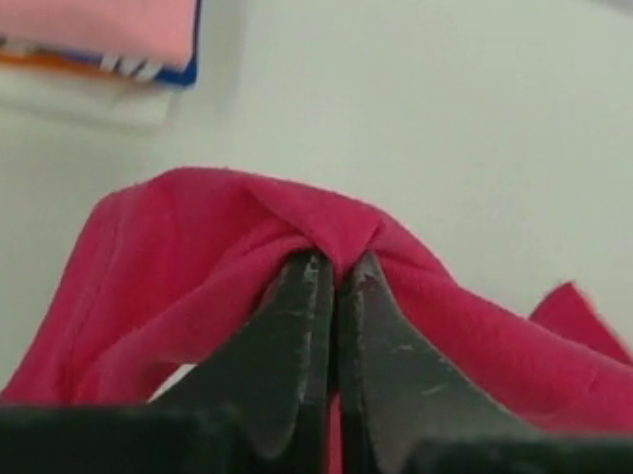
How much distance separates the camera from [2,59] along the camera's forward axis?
44.5 cm

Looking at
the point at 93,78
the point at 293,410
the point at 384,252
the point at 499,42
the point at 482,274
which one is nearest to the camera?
the point at 293,410

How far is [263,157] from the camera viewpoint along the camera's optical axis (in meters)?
0.528

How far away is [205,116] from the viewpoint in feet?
1.725

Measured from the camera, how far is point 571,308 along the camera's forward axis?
55.4 centimetres

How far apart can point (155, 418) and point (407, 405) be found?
0.048 metres

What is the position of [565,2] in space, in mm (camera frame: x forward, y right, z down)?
(672, 212, -198)

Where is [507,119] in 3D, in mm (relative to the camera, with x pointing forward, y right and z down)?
(604, 143, -88)

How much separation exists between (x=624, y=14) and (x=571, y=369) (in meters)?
0.603

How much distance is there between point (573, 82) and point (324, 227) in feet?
1.826

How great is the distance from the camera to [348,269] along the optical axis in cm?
13.3

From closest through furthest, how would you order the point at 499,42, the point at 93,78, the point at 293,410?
the point at 293,410, the point at 93,78, the point at 499,42

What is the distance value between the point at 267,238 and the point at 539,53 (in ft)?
1.803

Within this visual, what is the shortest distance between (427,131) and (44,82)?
262 millimetres

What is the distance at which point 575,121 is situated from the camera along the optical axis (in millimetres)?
625

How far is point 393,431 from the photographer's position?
0.237ft

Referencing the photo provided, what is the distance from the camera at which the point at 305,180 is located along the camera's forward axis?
53.1 centimetres

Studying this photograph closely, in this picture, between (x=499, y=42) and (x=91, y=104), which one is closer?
(x=91, y=104)

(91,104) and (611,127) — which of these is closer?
(91,104)

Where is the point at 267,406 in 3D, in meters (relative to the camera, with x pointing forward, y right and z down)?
(0.080, -0.005, 0.016)

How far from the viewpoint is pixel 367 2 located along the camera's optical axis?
0.604m

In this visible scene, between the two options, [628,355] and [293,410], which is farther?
[628,355]
